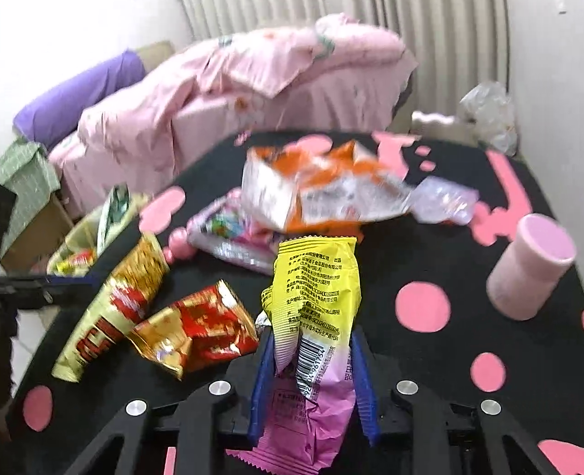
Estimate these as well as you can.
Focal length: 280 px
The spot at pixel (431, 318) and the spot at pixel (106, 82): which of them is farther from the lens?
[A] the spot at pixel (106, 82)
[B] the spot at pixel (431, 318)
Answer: [A]
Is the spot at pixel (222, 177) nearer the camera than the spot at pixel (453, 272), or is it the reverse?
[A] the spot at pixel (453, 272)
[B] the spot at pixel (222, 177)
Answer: [A]
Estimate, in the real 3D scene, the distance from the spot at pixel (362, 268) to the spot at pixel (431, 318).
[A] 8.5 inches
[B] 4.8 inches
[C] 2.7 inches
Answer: [C]
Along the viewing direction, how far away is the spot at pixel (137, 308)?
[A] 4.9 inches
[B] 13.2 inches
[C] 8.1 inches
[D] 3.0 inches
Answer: [C]
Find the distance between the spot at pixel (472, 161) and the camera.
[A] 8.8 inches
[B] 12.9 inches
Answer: [B]
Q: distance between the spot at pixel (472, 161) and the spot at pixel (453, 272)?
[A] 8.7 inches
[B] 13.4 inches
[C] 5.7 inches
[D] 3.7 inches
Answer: [A]
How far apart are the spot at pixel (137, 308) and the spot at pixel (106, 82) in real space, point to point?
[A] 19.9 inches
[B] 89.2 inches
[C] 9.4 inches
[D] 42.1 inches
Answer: [B]
